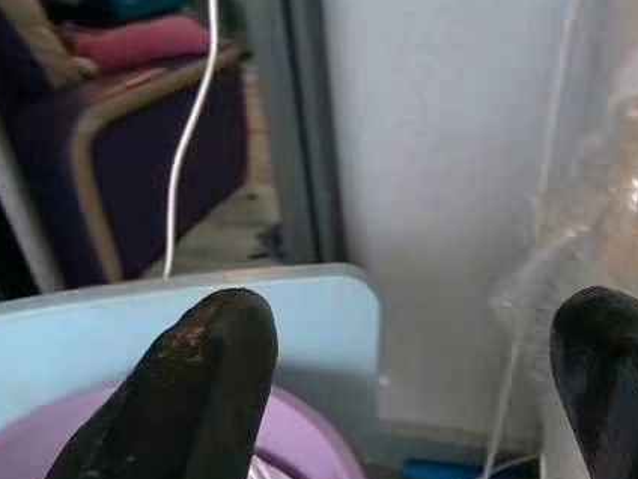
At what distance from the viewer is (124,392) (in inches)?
2.77

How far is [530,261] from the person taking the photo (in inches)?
9.93

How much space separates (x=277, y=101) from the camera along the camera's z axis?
2.489ft

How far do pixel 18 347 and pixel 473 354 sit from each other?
0.611 metres

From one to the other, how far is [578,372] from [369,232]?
0.775 m

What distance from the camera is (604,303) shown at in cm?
9.2

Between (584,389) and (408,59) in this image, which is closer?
(584,389)

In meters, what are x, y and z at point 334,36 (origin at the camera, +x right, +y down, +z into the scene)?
(0.020, -0.240, 0.748)

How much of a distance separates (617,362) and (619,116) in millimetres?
186

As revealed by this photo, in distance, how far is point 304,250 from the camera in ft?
2.774

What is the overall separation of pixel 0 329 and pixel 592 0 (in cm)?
62.1

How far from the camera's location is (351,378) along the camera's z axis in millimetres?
496

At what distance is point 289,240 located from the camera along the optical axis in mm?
845

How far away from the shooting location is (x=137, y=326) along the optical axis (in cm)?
48.7

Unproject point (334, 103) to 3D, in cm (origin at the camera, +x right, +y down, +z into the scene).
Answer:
(2.1, -17.1, 79.0)

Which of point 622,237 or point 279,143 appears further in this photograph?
point 279,143

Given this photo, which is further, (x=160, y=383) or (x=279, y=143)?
(x=279, y=143)

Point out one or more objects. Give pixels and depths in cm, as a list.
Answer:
- white wall [444, 103]: 74.3 cm
